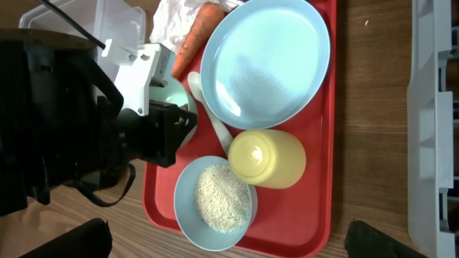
Operator: lateral offset of the red tray seen at column 323, row 196 from the end effector's fingertips. Give it in millimeters. A rough figure will do. Say it as you would aloud.
Robot: right: one hundred eleven millimetres
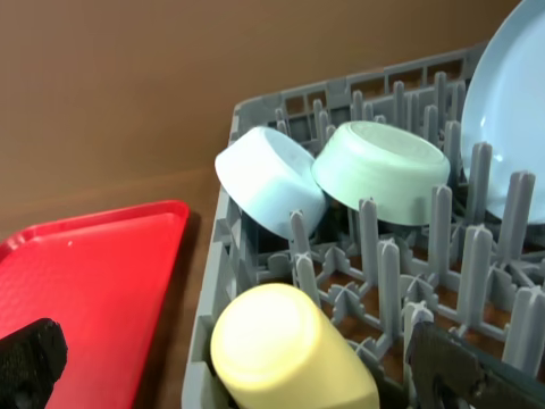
Operator: lateral offset of the flat red serving tray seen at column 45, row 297 from the end effector's fingertips. Give it in millimeters. A rough figure will do. Say it as you would aloud.
Robot: left: two hundred twenty millimetres
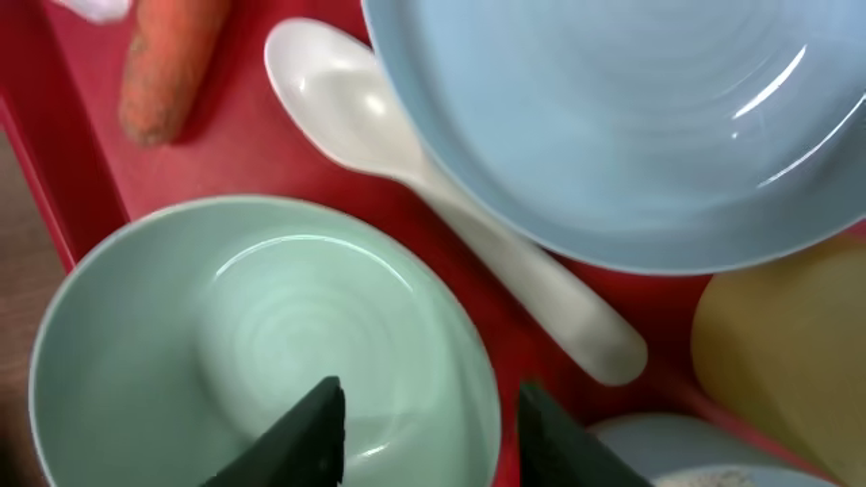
Operator: lateral offset of the mint bowl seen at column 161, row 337 from the end effector's fingertips. Give it in millimeters. A rough figure will do. Say it as you would aloud.
Robot: left: eighty-one millimetres
